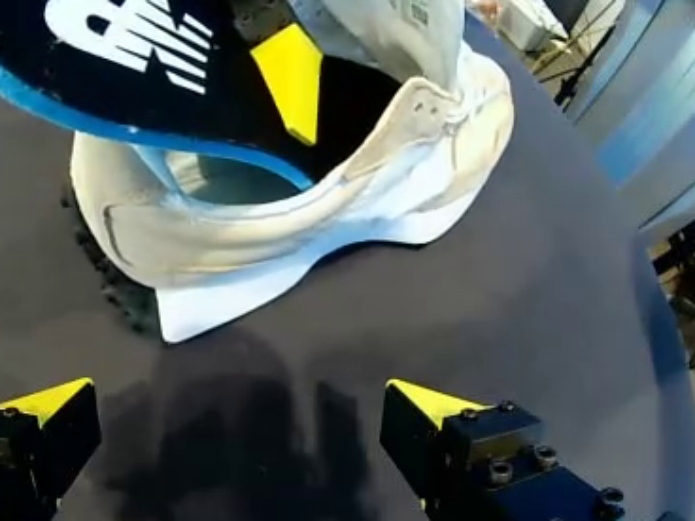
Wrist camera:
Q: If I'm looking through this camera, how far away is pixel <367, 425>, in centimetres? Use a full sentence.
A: The distance from the camera to pixel <367, 425> comes out to 19.4cm.
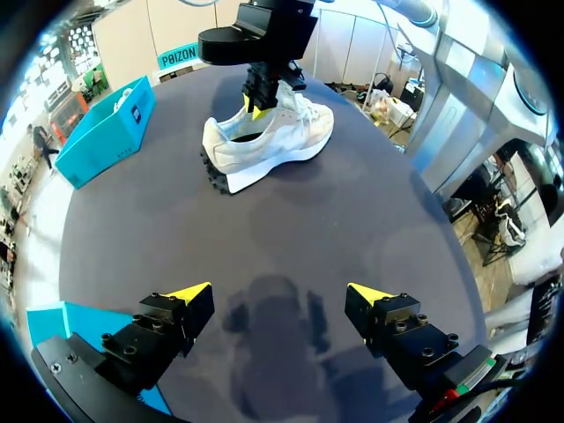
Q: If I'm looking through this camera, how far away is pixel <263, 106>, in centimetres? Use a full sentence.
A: The distance from the camera to pixel <263, 106> comes out to 21.7cm.
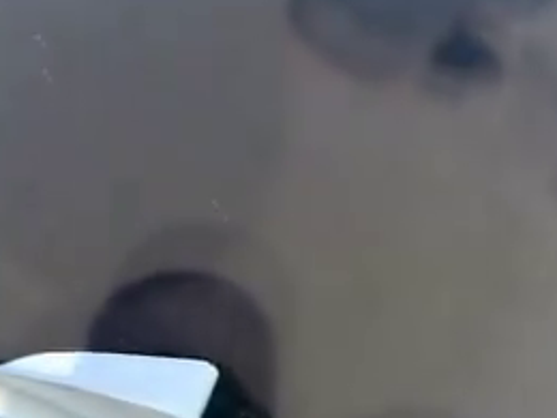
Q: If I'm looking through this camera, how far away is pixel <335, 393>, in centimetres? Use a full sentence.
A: The distance from the camera to pixel <335, 393> comes out to 16.2cm.
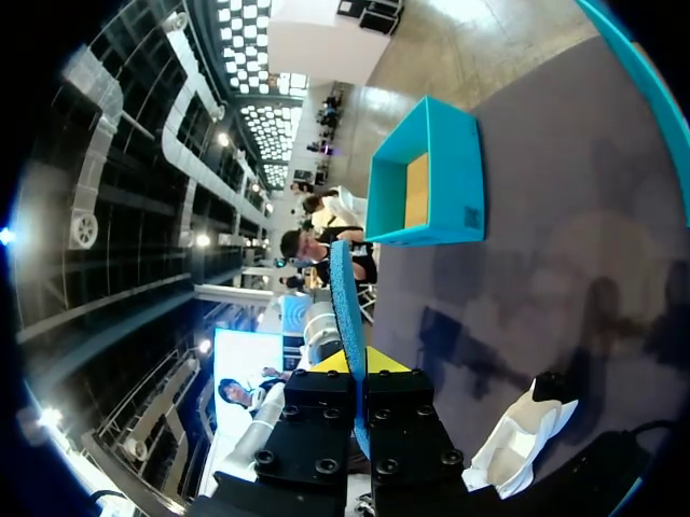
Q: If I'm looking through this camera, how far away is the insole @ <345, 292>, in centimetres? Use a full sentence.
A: The distance from the camera to the insole @ <345, 292> comes out to 9.5cm.
